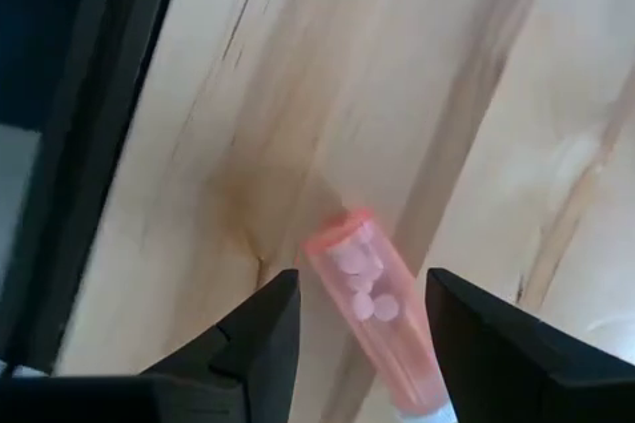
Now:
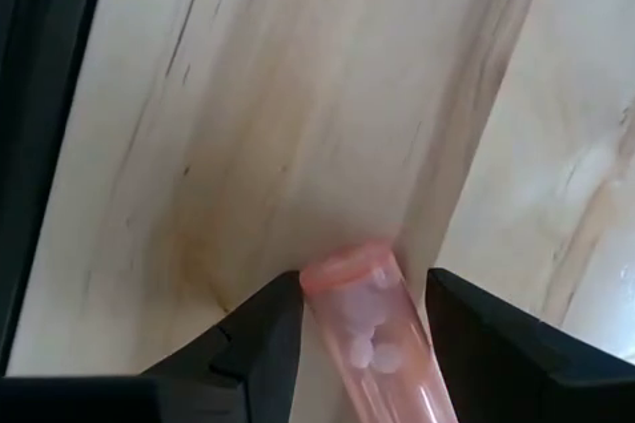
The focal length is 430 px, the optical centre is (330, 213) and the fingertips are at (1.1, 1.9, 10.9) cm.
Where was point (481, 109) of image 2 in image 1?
[480, 103]
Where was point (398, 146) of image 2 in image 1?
[408, 133]
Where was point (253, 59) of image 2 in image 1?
[292, 50]
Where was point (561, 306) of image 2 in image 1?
[547, 274]
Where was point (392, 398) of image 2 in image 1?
[393, 343]
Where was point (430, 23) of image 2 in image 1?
[442, 24]
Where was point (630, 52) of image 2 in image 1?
[616, 53]
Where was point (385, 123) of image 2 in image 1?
[398, 111]
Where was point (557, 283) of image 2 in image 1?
[543, 255]
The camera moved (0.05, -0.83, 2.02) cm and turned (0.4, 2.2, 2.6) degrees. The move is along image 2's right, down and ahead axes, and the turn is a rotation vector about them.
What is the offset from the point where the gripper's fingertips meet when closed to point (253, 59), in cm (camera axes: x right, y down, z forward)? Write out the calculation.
In image 1: (292, 50)
Lens distortion: small
Without the rotation = (292, 50) rotated by (-0.4, -2.2, -2.6) degrees = (268, 55)
Parallax in x = 268 - 253 = 15 px
Pixels from centre = 268 - 330 = -62 px
Depth = (focal length · move right - pixels from centre · move ahead) / parallax = (430 · 0.05 - (-62) · 2.02) / 15 = (21.5 - (-125.24)) / 15 = 146.74 / 15 = 9.8 cm
Right of the camera = (x - centre x) · depth / focal length = (253 - 330) · 9.8 / 430 = -1.8 cm
Down from the camera = (y - centre y) · depth / focal length = (59 - 213) · 9.8 / 430 = -3.5 cm
From the fingertips = (right, down, depth) - fingertips = (-1.8, -3.5, 9.8) - (1.1, 1.9, 10.9) = (-2.9, -5.4, -1.1) cm
Is that point where the fingertips would close? no
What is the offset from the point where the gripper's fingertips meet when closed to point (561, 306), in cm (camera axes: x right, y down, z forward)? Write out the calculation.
In image 1: (547, 274)
Lens distortion: small
Without the rotation = (547, 274) rotated by (-0.4, -2.2, -2.6) degrees = (529, 267)
Parallax in y = 267 - 306 = -39 px
Pixels from centre = 267 - 213 = 54 px
Depth = (focal length · move down - pixels from centre · move ahead) / parallax = (430 · (-0.83) - 54 · 2.02) / (-39) = (-356.9 - 109.08) / (-39) = -465.98 / (-39) = 11.9 cm
Right of the camera = (x - centre x) · depth / focal length = (561 - 330) · 11.9 / 430 = 6.4 cm
Down from the camera = (y - centre y) · depth / focal length = (306 - 213) · 11.9 / 430 = 2.6 cm
From the fingertips = (right, down, depth) - fingertips = (6.4, 2.6, 11.9) - (1.1, 1.9, 10.9) = (5.3, 0.7, 1.0) cm
Is that point where the fingertips would close? no
